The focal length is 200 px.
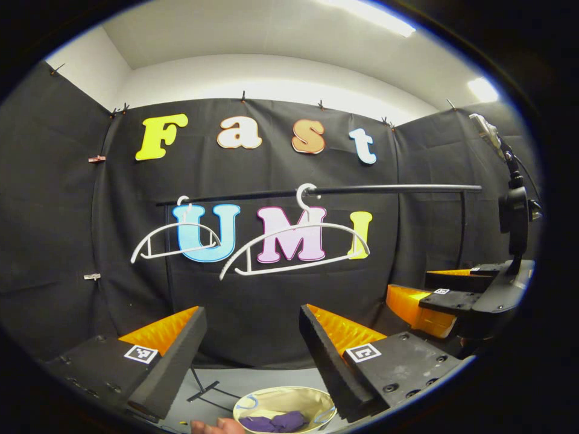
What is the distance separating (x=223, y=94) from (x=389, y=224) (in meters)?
1.41

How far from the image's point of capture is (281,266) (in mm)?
935

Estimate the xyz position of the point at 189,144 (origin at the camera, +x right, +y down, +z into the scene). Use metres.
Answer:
(-0.492, -0.430, 0.820)

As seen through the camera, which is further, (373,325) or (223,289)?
(373,325)

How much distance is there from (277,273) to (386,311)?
0.85 meters

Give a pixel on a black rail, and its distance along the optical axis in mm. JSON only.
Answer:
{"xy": [379, 190], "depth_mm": 361}

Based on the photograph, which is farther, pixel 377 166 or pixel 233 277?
pixel 377 166

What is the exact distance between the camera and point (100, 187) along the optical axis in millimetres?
629

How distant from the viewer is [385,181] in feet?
3.70

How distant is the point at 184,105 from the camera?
2.664 ft

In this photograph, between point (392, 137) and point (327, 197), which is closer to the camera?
point (327, 197)

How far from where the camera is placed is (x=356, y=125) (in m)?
1.11

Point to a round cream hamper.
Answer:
(288,398)

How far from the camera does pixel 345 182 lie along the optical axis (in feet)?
3.43

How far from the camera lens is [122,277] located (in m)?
0.68

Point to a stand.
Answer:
[514, 205]

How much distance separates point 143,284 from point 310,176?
3.644ft

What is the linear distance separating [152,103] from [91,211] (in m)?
0.89

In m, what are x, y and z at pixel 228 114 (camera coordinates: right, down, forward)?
(-0.308, -0.653, 0.889)

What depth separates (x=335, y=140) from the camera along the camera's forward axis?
1055 mm
